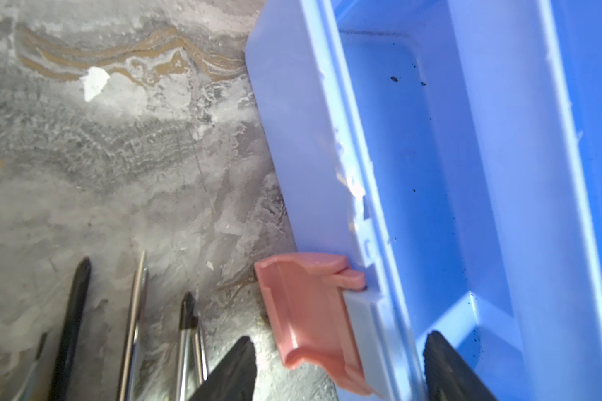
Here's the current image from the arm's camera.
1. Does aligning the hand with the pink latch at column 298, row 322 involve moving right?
No
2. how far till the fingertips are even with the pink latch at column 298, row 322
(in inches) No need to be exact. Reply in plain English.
The pink latch at column 298, row 322 lies ahead of the gripper tips, along the gripper axis, by 1 inch.
